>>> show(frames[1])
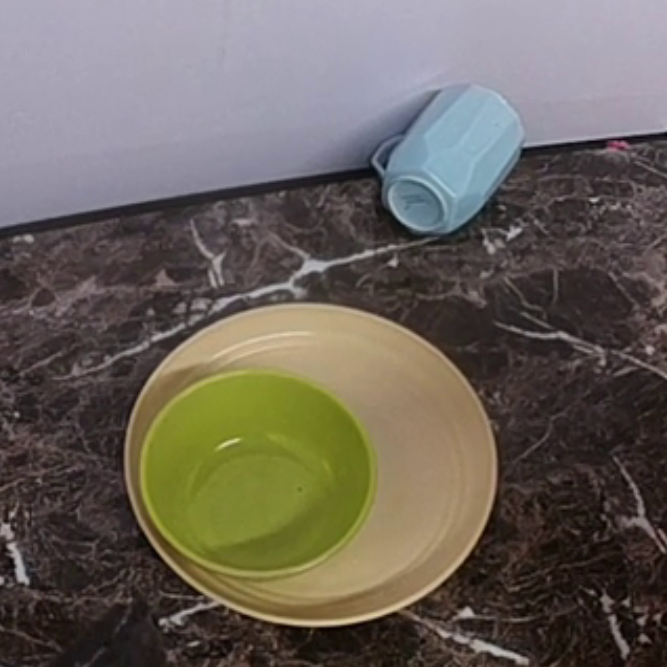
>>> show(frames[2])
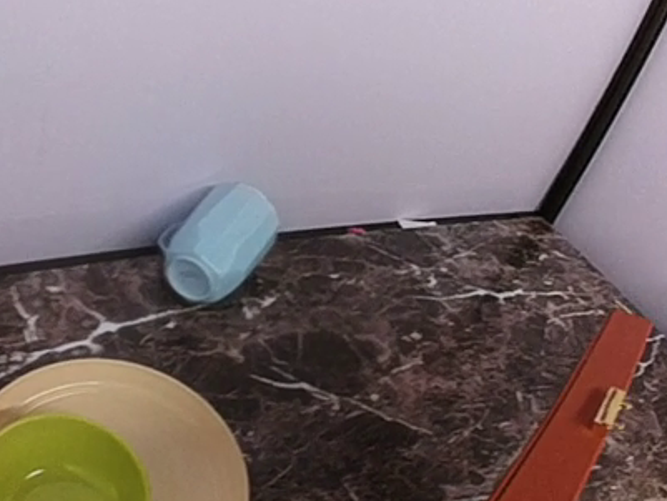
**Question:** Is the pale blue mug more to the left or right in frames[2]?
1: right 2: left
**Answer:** 2

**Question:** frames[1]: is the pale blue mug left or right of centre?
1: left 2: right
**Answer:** 2

